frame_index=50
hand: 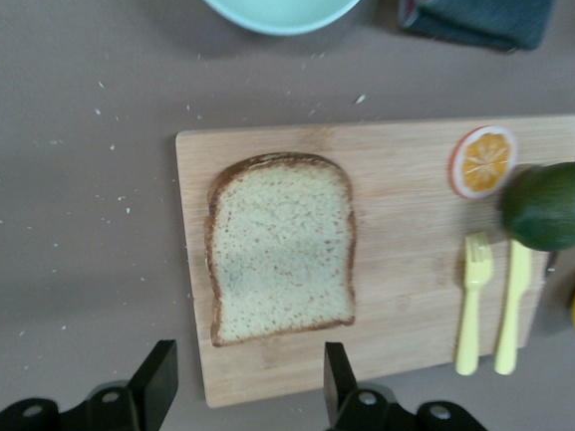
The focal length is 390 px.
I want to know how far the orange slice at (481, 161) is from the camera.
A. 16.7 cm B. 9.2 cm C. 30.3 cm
C
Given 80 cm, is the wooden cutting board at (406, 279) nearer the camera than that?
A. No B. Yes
B
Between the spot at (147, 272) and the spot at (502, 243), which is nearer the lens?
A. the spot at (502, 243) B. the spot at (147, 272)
B
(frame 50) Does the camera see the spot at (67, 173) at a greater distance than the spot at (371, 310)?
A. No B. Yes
A
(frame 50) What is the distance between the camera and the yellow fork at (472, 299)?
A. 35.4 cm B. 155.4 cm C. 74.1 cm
A
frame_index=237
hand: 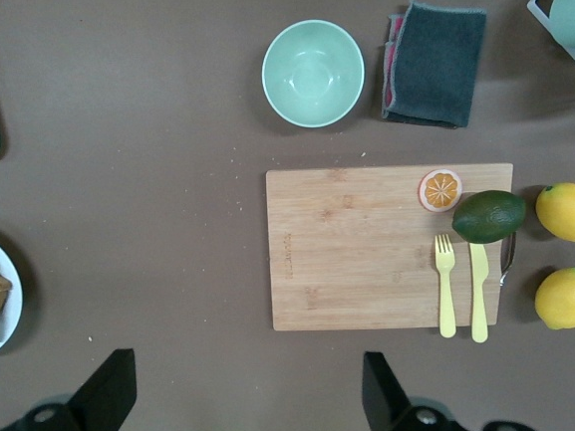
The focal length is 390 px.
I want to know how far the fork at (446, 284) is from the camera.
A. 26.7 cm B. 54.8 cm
B
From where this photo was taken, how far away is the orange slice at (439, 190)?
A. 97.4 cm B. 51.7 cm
B
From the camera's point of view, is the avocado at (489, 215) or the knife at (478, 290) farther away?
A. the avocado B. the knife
B
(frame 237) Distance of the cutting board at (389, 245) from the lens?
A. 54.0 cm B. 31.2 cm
A
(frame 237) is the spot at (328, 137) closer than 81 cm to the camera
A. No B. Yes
B
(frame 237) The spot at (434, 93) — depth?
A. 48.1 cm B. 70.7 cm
A
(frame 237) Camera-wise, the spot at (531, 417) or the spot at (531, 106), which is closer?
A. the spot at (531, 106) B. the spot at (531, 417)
A
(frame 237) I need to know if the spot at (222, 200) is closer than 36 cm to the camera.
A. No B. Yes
A
